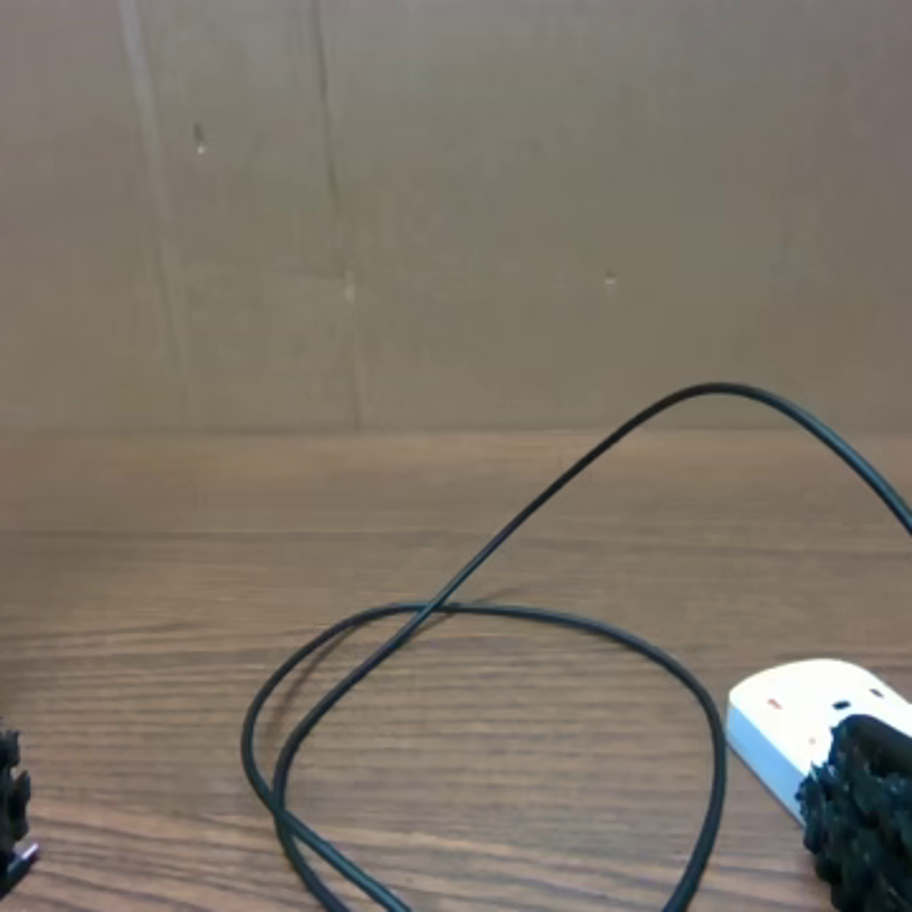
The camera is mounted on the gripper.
does the gripper need to shift left to line up with the white power strip near (794,700)
True or false?
Answer: False
distance camera the white power strip near (794,700)
Measure in cm. Reply in plain English.
Answer: The camera is 31.2 centimetres from the white power strip near (794,700).
